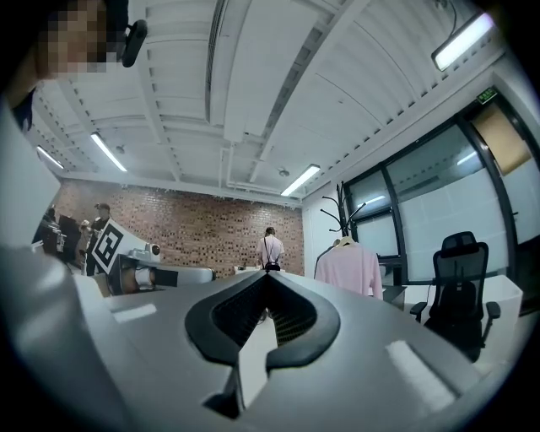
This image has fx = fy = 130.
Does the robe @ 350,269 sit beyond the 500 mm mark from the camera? yes
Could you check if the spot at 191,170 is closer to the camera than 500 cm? yes
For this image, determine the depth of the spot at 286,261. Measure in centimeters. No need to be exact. 313 cm
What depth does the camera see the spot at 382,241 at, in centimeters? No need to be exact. 173 cm
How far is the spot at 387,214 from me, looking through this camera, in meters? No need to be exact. 1.70 m
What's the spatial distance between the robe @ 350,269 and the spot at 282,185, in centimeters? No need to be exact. 279 cm
